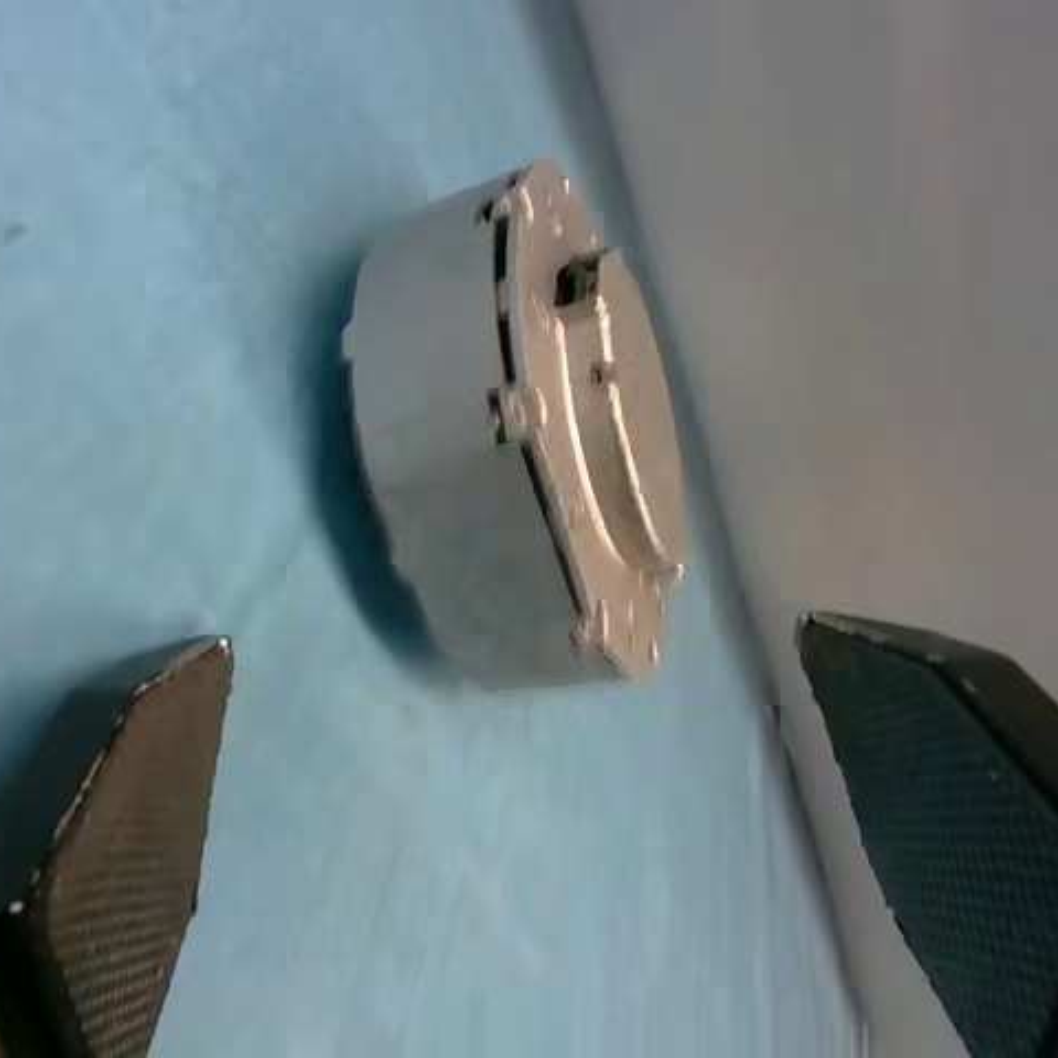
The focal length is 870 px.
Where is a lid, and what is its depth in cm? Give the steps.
Location: (605, 452)
Endpoints: (461, 189), (571, 684)
Apparent size = √((571 - 461)² + (684 - 189)²) = 507 px
True size ≈ 8.0 cm
Distance from the camera = focal length · true size / apparent size = 870 · 8.0 / 507 = 13.7 cm
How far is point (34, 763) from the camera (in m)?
0.07
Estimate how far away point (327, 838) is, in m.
0.12
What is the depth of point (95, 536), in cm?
9.5
